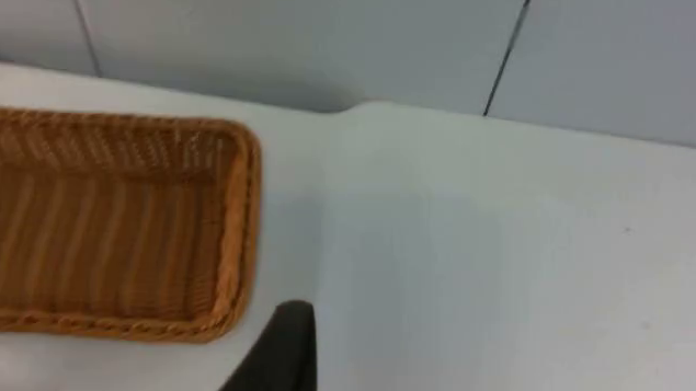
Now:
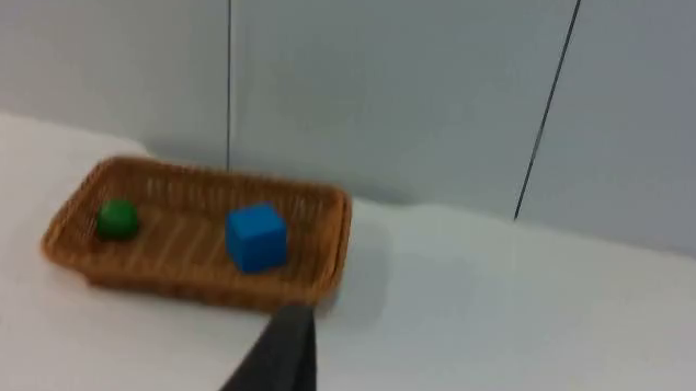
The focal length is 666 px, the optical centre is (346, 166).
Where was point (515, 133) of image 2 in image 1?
[486, 12]
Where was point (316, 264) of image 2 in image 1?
[220, 241]
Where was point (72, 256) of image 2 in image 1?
out of view
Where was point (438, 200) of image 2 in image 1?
[384, 93]
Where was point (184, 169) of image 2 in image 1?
[12, 116]
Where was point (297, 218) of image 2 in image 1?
[190, 165]
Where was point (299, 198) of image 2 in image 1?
[189, 139]
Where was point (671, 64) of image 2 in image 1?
out of view
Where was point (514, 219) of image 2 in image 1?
[485, 115]
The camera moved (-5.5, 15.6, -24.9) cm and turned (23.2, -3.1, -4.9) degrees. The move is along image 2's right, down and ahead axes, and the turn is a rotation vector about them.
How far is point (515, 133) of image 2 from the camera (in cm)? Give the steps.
Match in image 1: (486, 12)
Lens distortion: small
Without the rotation = (486, 12) rotated by (-23.2, 3.1, 4.9) degrees = (525, 299)
Disparity in y = 299 − 133 = 166 px
Pixels from centre = 299 − 166 = 133 px
Depth = (focal length × move down − pixels from centre × move ahead) / disparity = (666 × 15.6 − 133 × (-24.9)) / 166 = (10389.6 − (-3311.7)) / 166 = 13701.3 / 166 = 82.5 cm
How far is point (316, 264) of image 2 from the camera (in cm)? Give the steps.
Match in image 1: (220, 241)
Lens distortion: small
Without the rotation = (220, 241) rotated by (-23.2, 3.1, 4.9) degrees = (223, 530)
Disparity in y = 530 − 264 = 266 px
Pixels from centre = 530 − 166 = 364 px
Depth = (focal length × move down − pixels from centre × move ahead) / disparity = (666 × 15.6 − 364 × (-24.9)) / 266 = (10389.6 − (-9063.6)) / 266 = 19453.2 / 266 = 73.1 cm
